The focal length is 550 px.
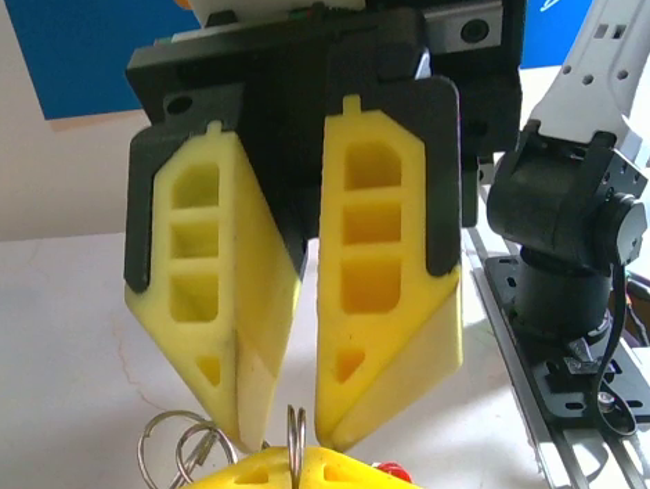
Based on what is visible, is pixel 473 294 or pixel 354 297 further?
pixel 473 294

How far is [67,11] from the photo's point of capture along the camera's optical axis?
625mm

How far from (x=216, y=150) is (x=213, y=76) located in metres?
0.025

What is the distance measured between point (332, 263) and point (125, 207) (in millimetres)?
697

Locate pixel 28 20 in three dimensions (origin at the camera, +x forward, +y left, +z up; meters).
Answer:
(0.630, 0.351, 0.265)

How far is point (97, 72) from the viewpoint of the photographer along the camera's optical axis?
2.149 feet

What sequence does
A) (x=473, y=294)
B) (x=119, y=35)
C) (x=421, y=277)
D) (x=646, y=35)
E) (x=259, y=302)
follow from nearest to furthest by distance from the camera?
(x=421, y=277) < (x=259, y=302) < (x=646, y=35) < (x=473, y=294) < (x=119, y=35)

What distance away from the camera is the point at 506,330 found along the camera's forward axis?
0.431 m

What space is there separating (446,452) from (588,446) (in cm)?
8.4

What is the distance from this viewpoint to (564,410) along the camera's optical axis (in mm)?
346

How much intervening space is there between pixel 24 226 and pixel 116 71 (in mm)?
277

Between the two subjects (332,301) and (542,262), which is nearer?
(332,301)

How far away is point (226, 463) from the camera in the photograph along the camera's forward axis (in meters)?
0.339

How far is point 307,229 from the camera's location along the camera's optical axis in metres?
0.167

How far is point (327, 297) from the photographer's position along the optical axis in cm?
9.9

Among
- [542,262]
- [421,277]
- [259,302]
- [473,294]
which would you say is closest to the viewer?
[421,277]

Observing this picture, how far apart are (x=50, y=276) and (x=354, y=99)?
1.850ft

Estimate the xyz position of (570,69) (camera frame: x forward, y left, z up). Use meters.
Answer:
(0.348, -0.150, 0.106)

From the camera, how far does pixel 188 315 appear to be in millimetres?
110

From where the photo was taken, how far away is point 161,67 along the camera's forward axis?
0.420ft

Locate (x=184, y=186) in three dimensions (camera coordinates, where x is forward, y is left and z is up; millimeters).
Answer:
(115, 30, 12)

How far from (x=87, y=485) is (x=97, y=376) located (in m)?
0.110
